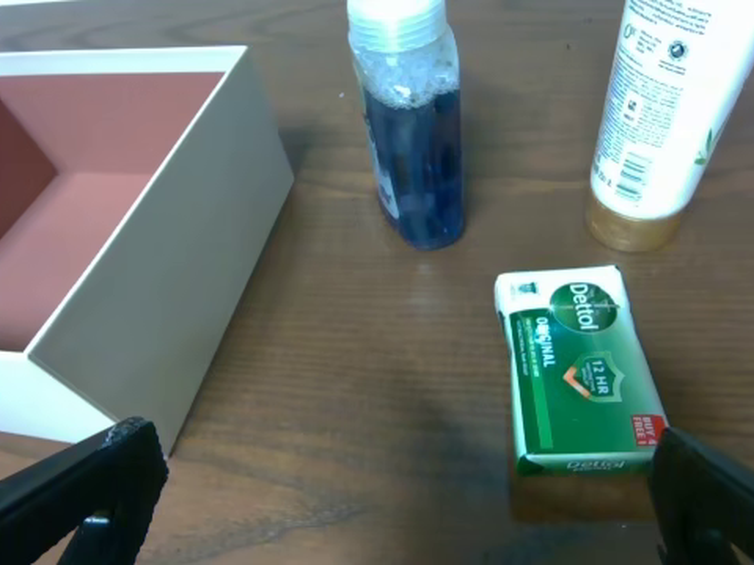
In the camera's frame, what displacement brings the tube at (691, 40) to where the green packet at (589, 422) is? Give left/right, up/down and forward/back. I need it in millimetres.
38 left / 136 down / 3 back

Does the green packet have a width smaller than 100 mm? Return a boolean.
true

